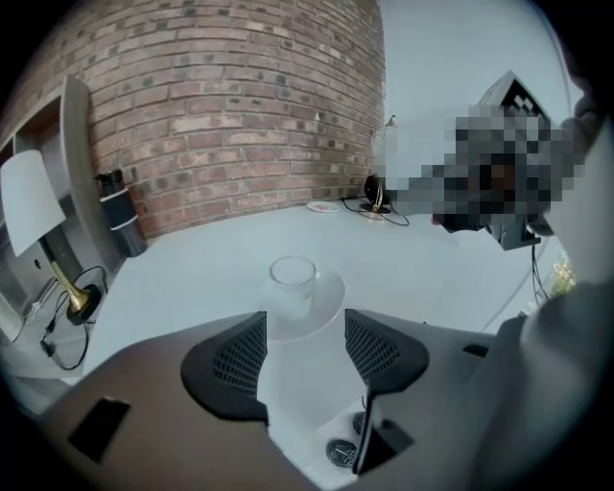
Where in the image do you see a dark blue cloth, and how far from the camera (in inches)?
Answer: Dark blue cloth not visible
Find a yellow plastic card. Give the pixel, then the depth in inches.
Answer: Not in this picture
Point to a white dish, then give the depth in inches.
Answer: 330,297, 10 inches
